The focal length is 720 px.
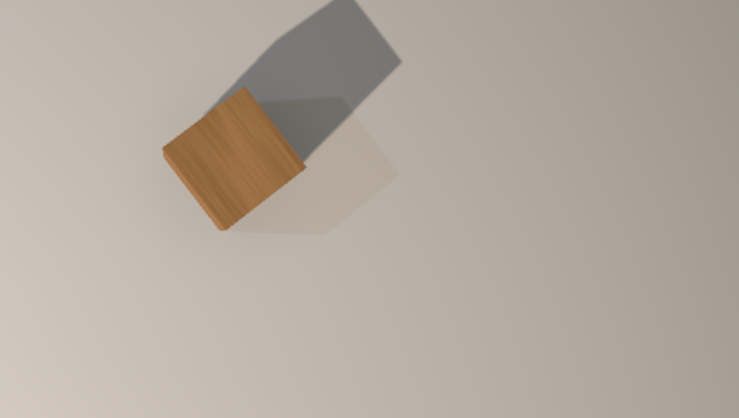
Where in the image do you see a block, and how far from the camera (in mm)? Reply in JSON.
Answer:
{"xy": [233, 158], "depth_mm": 336}

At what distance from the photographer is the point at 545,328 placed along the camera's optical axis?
0.432 m

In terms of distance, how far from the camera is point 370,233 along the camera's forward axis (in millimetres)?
404

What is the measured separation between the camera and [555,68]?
439 millimetres

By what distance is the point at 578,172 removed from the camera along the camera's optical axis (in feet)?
1.446

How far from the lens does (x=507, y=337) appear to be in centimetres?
42.5

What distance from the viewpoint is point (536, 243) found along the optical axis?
1.416 ft

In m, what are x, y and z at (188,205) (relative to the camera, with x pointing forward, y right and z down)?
(0.378, -0.097, -0.002)

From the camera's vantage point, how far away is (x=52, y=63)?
0.360m

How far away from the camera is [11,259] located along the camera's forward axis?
351mm

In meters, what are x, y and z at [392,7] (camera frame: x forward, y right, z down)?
(0.412, 0.015, -0.118)
